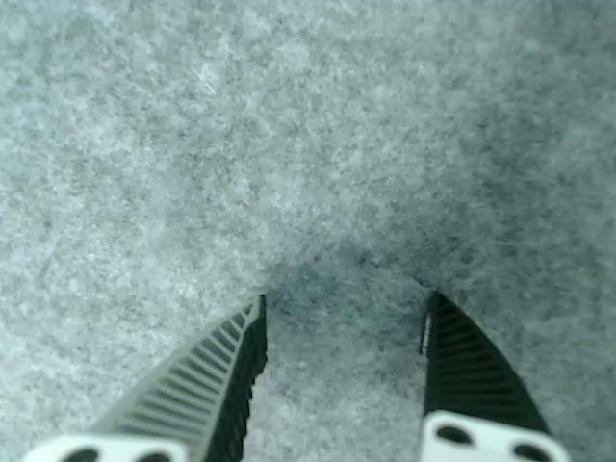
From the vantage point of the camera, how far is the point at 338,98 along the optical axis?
108mm

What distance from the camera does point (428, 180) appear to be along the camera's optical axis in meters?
0.11

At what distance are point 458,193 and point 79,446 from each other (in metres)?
0.10

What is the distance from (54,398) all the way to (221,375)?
0.266 feet

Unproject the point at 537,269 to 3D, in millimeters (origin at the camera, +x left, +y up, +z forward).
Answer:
(-63, -12, 116)

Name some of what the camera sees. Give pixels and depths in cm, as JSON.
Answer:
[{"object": "tabletop", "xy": [289, 145], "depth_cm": 11.2}]

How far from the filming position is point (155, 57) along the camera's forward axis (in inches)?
4.27

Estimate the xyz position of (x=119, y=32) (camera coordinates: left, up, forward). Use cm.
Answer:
(4.3, 4.7, 10.7)

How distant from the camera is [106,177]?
0.12m

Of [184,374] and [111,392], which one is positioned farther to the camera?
[111,392]

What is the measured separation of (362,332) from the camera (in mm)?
124

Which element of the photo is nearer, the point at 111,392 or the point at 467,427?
the point at 467,427

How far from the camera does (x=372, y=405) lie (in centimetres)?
13.0

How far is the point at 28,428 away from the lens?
0.460 ft

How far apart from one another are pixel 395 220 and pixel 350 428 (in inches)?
2.59

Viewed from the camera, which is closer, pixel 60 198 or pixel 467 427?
pixel 467 427

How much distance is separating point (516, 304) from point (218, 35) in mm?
104

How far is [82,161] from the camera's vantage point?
0.12 m
